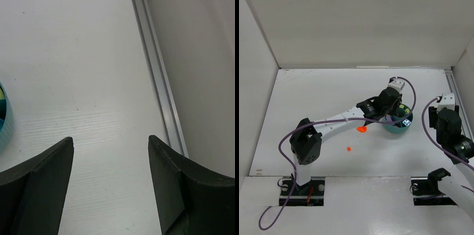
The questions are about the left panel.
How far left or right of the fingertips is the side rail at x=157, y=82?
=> 10 cm to the right
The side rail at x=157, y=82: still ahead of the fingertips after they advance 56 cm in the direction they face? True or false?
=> False
